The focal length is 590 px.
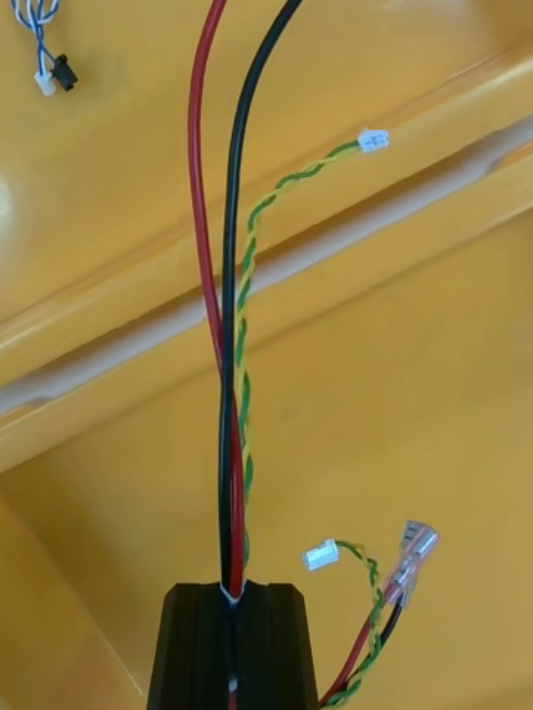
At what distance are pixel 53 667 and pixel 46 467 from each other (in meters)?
0.088

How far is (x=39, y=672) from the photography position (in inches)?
10.00

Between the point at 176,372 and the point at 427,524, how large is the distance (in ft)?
0.508

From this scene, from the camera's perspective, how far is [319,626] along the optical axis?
297mm

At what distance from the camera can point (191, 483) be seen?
0.898 feet

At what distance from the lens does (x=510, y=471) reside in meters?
0.270

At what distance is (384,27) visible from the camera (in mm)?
215

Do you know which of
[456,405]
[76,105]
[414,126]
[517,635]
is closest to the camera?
[414,126]

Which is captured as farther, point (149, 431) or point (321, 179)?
point (149, 431)

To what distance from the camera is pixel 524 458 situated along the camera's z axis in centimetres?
26.8

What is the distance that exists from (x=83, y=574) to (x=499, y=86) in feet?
0.900

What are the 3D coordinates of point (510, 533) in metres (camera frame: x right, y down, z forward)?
(0.112, 0.082, 0.280)

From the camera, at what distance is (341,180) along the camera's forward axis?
0.171 meters

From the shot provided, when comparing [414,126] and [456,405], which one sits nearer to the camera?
[414,126]

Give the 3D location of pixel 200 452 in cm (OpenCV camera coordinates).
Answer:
(-3.1, 4.4, 26.9)

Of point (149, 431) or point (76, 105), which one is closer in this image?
point (76, 105)

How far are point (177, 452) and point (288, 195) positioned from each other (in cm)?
14.2

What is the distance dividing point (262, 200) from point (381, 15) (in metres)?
0.103

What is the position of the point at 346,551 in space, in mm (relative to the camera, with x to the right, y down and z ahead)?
(37, 93, 284)

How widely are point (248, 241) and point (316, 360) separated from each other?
0.095 meters

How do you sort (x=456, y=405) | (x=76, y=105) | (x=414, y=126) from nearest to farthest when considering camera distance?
1. (x=414, y=126)
2. (x=76, y=105)
3. (x=456, y=405)

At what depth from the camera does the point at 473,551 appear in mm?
283

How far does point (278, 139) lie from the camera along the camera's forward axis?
0.228 metres
